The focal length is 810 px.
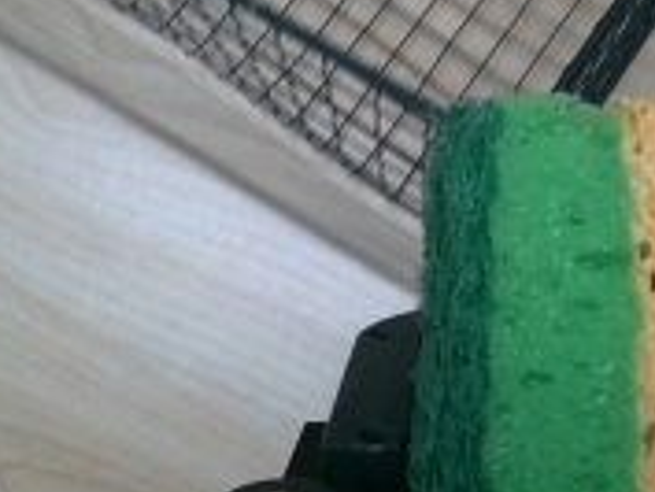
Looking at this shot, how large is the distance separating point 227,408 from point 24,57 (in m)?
0.129

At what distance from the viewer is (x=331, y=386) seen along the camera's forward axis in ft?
0.736

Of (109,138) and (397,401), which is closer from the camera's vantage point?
(397,401)

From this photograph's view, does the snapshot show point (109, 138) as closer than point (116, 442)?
No

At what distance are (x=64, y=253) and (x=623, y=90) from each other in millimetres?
174

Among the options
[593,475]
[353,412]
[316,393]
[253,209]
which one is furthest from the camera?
[253,209]

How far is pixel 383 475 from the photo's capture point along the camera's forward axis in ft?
0.247

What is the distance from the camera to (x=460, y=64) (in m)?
0.251

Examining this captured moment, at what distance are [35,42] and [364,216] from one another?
118mm

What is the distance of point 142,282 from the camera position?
243 millimetres

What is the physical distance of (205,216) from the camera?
247 millimetres

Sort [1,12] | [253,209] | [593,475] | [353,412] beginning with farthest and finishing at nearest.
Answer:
[1,12] > [253,209] > [353,412] > [593,475]

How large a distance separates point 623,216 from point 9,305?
0.213m

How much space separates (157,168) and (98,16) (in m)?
0.056

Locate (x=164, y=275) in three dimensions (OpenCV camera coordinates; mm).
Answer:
(-45, 9, 242)

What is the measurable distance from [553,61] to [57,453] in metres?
0.183

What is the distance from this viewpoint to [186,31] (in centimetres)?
26.8

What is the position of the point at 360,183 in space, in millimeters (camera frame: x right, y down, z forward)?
(11, -18, 244)

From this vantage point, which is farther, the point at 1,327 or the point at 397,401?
the point at 1,327

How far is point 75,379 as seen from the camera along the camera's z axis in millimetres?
236

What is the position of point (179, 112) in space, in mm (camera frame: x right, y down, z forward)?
(-43, -40, 260)

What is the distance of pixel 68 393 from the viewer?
9.23 inches

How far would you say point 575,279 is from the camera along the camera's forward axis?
0.211 feet
